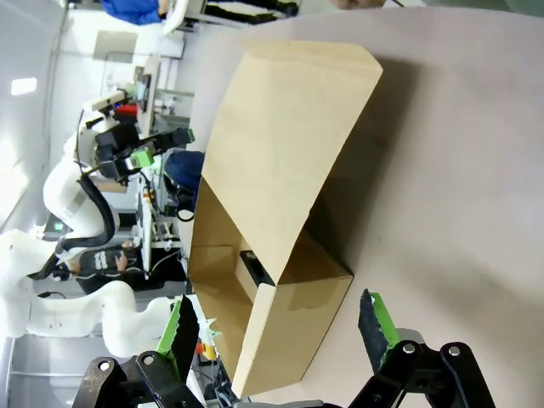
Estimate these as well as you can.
the box located at [297, 314] depth from viewpoint - 274 mm
pixel [146, 196] distance to camera - 2349 mm
pixel [438, 325] distance from lens - 201 mm
nearer of pixel [109, 186] and pixel [450, 194] - pixel [450, 194]
Euclidean distance the box located at [297, 314] to pixel [274, 310] - 30 mm
line length pixel [438, 325] to pixel [322, 117] - 179 mm
depth margin pixel [155, 264] over pixel [274, 310] - 2314 mm
pixel [322, 117] depth estimate - 218 mm
